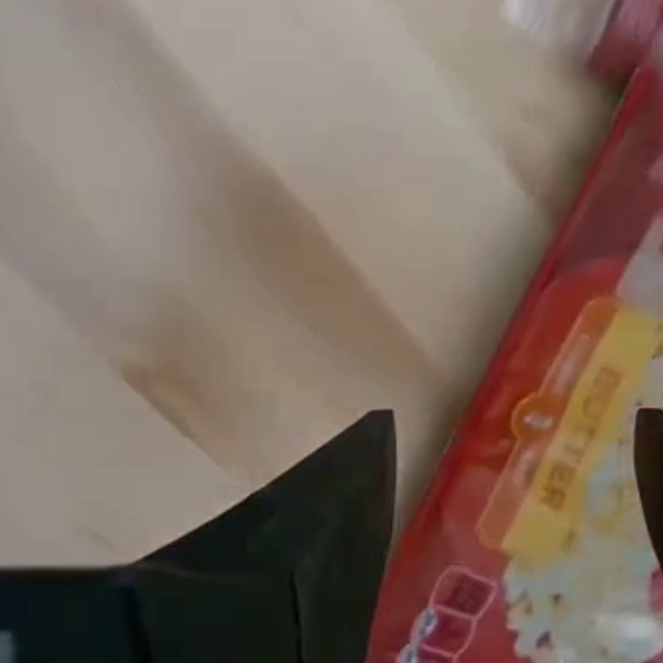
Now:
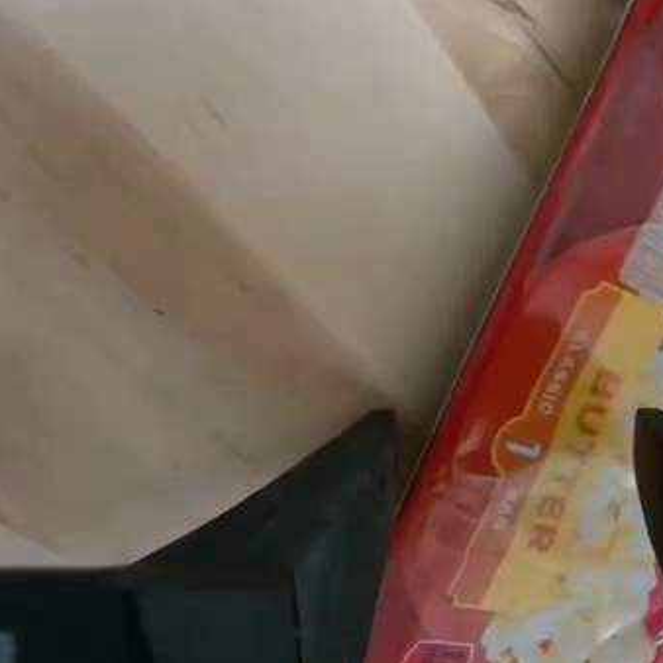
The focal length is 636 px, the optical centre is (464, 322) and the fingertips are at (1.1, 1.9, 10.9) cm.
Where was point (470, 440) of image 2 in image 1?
[495, 407]
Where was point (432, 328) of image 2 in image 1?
[476, 329]
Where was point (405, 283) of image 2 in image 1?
[458, 297]
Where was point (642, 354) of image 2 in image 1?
[638, 358]
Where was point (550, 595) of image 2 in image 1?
[561, 550]
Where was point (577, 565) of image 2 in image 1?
[586, 528]
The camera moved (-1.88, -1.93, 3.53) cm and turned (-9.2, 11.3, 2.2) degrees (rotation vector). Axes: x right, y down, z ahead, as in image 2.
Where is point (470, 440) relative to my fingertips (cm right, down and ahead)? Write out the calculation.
In image 1: (495, 407)
Lens distortion: small
Corrected for the turn = (495, 407) rotated by (9.2, -11.3, -2.2) degrees = (370, 306)
Shift in y = 306 - 440 = -134 px
Pixels from centre = 306 - 322 = -16 px
Depth = (focal length * move down - pixels from centre * move ahead) / shift = (636 * (-1.93) - (-16) * 3.53) / (-134) = (-1227.48 - (-56.48)) / (-134) = -1171 / (-134) = 8.7 cm
Right of the camera = (x - centre x) * depth / focal length = (470 - 464) * 8.7 / 636 = 0.1 cm
Down from the camera = (y - centre y) * depth / focal length = (440 - 322) * 8.7 / 636 = 1.6 cm
Offset = (right, down, depth) - fingertips = (0.1, 1.6, 8.7) - (1.1, 1.9, 10.9) = (-1.0, -0.3, -2.2) cm
Would the fingertips close on that exact spot? yes
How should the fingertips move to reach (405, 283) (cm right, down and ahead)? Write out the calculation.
In image 1: (458, 297)
Lens distortion: small
Corrected for the turn = (458, 297) rotated by (9.2, -11.3, -2.2) degrees = (326, 194)
Shift in y = 194 - 283 = -89 px
Pixels from centre = 194 - 322 = -128 px
Depth = (focal length * move down - pixels from centre * move ahead) / shift = (636 * (-1.93) - (-128) * 3.53) / (-89) = (-1227.48 - (-451.84)) / (-89) = -775.64 / (-89) = 8.7 cm
Right of the camera = (x - centre x) * depth / focal length = (405 - 464) * 8.7 / 636 = -0.8 cm
Down from the camera = (y - centre y) * depth / focal length = (283 - 322) * 8.7 / 636 = -0.5 cm
Offset = (right, down, depth) - fingertips = (-0.8, -0.5, 8.7) - (1.1, 1.9, 10.9) = (-1.9, -2.4, -2.2) cm
Would the fingertips close on that exact spot? no
